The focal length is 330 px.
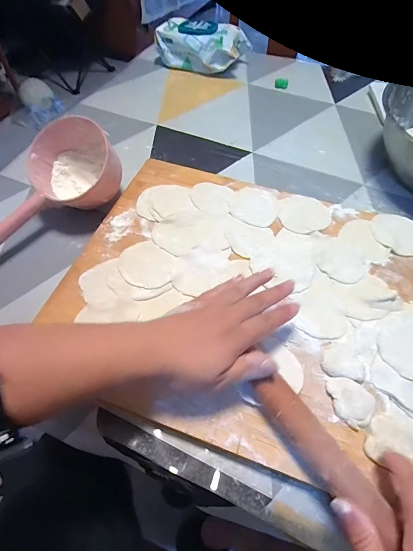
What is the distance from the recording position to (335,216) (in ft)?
1.481

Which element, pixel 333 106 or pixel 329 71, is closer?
pixel 333 106

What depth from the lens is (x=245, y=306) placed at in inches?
12.64

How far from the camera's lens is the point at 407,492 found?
238 mm

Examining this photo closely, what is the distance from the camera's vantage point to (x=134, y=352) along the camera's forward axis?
0.884 ft

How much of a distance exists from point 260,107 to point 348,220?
333mm

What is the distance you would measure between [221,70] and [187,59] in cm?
7.9

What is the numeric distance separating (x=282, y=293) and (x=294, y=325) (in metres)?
0.050

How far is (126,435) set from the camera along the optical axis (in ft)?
1.079

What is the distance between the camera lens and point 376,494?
25.8cm

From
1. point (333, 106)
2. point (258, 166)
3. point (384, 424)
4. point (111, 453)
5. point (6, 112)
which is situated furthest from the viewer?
point (6, 112)

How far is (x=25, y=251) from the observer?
446mm

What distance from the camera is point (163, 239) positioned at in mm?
427

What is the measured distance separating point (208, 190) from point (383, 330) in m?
0.286

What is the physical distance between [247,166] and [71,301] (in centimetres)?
34.2

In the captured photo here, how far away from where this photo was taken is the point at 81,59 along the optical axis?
1937 millimetres

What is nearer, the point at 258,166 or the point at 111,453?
the point at 111,453

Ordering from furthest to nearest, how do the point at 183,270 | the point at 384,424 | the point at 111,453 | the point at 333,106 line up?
the point at 333,106 > the point at 111,453 > the point at 183,270 > the point at 384,424

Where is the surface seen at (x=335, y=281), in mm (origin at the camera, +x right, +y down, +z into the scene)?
(153, 8, 391)

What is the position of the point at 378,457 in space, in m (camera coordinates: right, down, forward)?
(0.151, 0.160, 0.290)

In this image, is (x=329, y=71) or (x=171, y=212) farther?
(x=329, y=71)

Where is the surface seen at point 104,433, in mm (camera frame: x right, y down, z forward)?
(-103, 160, 333)

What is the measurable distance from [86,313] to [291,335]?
0.751 ft
